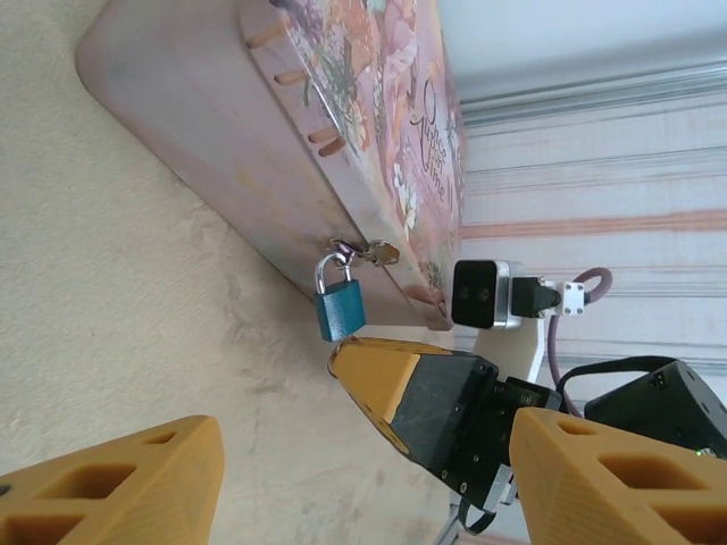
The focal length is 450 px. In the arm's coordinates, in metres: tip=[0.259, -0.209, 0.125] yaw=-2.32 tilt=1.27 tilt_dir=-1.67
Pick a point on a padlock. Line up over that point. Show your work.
Padlock: pixel (341, 309)
Where the gripper would land: (25, 406)
Gap right in the picture ≈ 0.104 m
Gap up in the picture ≈ 0.035 m
Picture right, in the arm's axes = (cos(yaw), sin(yaw)) = (cos(-2.32), sin(-2.32)) = (-0.681, -0.732)
Picture up, in the arm's axes = (-sin(yaw), cos(yaw)) = (0.732, -0.681)
Move = gap right · picture right + gap up · picture up = 0.104 · (-0.681, -0.732) + 0.035 · (0.732, -0.681) = (-0.045, -0.100) m
Goal = tip + move = (0.259, -0.209) + (-0.045, -0.100) = (0.214, -0.309) m
Length of the move = √((-0.045)² + (-0.100)²) = 0.110 m
Lined up before moving (within 0.02 m)? 0.110 ≥ 0.02, so no
